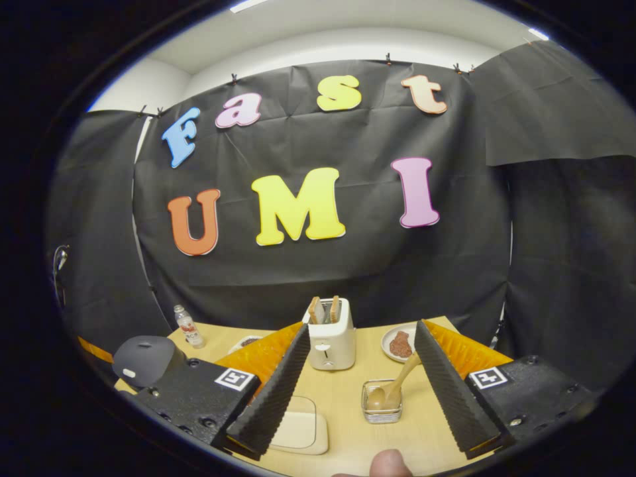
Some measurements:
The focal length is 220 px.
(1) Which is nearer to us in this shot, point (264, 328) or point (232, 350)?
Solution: point (232, 350)
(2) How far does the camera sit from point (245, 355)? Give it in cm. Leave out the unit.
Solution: 9.6
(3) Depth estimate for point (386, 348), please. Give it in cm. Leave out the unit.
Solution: 53.2
